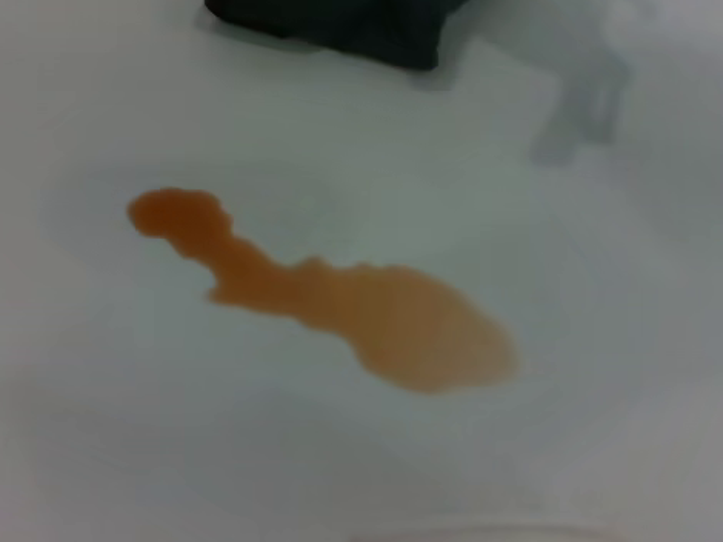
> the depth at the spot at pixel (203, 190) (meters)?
about 0.344 m
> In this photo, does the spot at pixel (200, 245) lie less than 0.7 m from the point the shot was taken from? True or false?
true
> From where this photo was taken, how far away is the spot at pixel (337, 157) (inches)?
about 14.4 in
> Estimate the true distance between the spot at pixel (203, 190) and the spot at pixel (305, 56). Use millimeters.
about 87 mm
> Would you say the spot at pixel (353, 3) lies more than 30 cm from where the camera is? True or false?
true
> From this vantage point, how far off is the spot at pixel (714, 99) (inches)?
about 16.7 in
